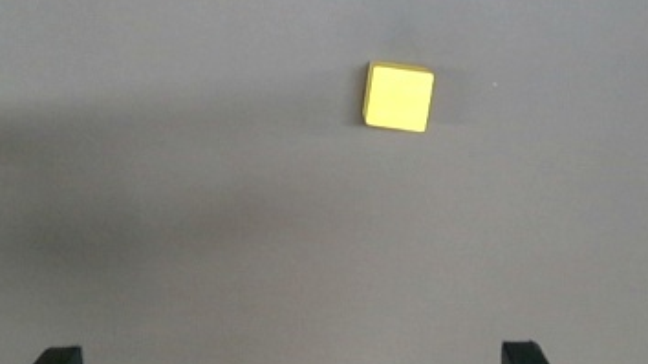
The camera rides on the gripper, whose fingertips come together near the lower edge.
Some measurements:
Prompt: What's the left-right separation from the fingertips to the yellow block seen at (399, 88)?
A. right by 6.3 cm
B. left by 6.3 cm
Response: A

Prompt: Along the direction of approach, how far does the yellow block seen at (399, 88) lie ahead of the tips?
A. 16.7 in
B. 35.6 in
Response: A

